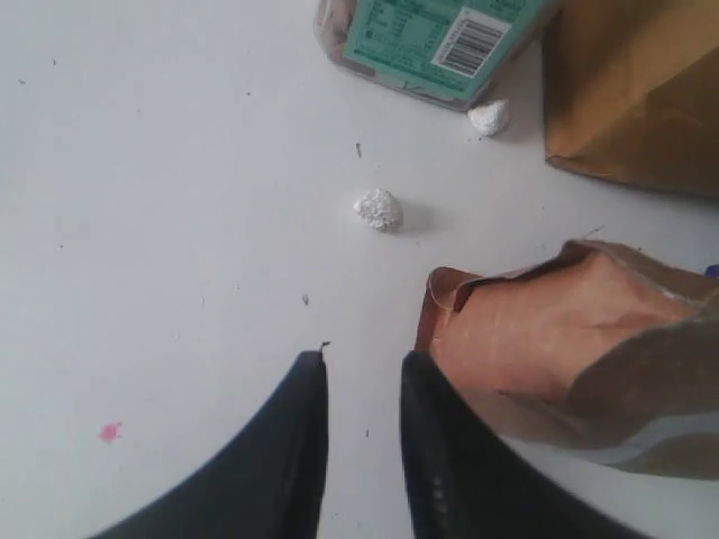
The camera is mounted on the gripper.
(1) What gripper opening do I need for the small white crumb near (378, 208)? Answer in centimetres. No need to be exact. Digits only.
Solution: 2
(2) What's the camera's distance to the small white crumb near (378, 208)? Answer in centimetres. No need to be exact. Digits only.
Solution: 24
